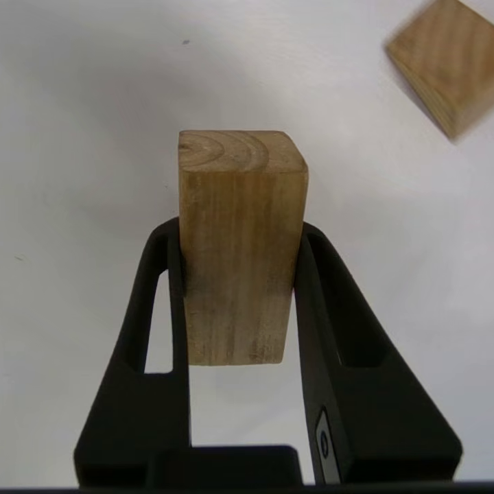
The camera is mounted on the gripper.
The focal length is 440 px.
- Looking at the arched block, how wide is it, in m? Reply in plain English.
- It's about 0.029 m across.
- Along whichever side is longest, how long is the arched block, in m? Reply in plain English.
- 0.064 m end to end.
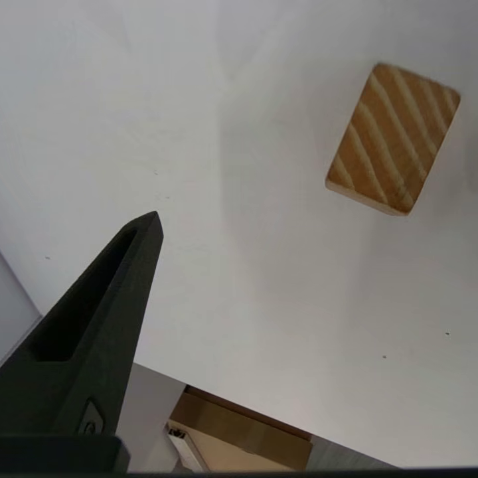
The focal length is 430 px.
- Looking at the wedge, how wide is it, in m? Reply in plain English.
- It's about 0.025 m across.
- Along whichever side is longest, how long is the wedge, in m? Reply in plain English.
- 0.037 m end to end.
